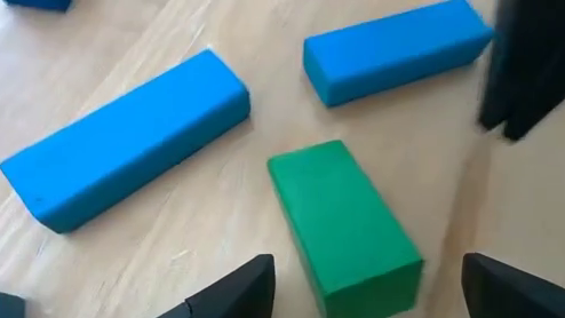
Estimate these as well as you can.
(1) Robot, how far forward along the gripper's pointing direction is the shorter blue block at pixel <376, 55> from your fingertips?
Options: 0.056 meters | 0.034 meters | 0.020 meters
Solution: 0.056 meters
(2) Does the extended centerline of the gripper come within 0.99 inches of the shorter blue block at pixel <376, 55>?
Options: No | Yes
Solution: No
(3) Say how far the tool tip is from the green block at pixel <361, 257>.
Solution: 0.010 meters
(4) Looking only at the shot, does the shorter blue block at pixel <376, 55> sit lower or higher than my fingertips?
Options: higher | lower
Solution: higher
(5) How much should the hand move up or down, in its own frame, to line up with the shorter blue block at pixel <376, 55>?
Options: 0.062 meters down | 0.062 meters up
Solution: 0.062 meters up
